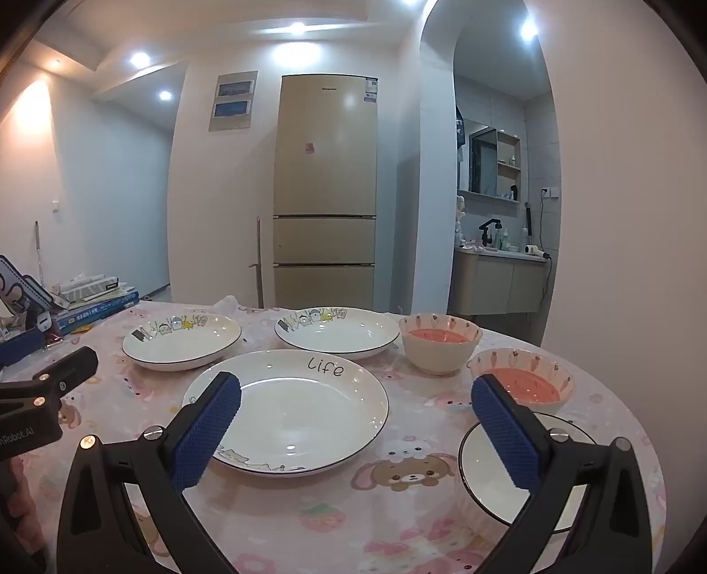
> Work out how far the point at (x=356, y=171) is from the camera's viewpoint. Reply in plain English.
The point at (x=356, y=171) appears at a camera distance of 1310 millimetres.
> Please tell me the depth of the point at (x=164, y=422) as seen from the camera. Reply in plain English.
The estimated depth of the point at (x=164, y=422) from the camera is 210 millimetres.
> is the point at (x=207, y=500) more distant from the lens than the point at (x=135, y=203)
no
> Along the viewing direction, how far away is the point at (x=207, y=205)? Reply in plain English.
The distance between the lens and the point at (x=207, y=205) is 1688 millimetres.
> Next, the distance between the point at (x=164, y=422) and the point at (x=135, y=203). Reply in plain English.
The 3D distance between the point at (x=164, y=422) and the point at (x=135, y=203) comes to 3559 millimetres.
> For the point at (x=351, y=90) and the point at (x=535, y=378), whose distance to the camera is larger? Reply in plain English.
Of the point at (x=351, y=90) and the point at (x=535, y=378), the one sitting further away is the point at (x=351, y=90).
